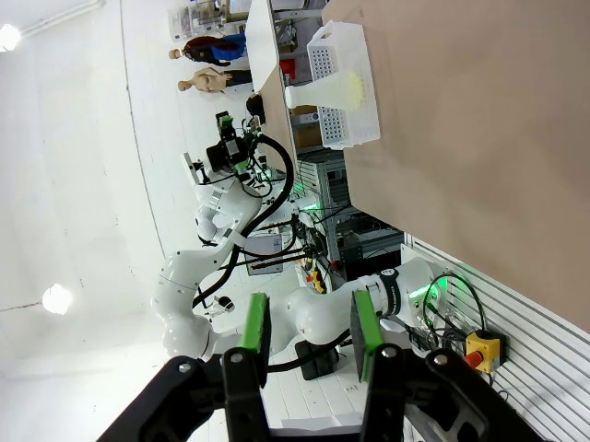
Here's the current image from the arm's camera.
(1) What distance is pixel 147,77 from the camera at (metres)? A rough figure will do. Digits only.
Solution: 3.8
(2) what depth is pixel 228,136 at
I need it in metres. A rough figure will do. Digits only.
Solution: 0.7
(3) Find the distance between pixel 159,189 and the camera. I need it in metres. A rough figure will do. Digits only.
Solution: 4.3
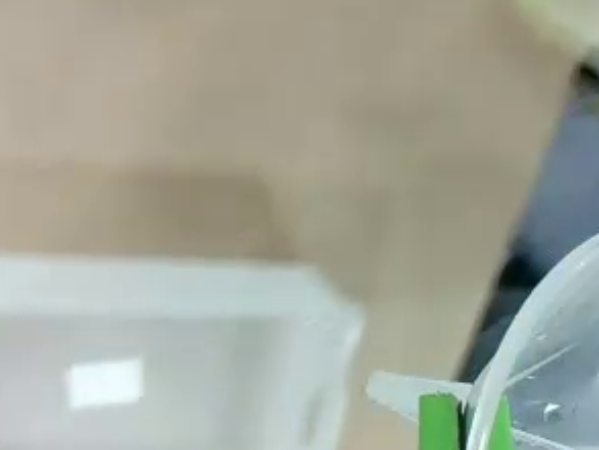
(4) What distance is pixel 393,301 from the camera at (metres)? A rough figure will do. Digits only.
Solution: 0.5
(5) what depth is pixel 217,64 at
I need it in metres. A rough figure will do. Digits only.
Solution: 0.4
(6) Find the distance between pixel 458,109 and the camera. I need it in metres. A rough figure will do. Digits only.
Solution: 0.5
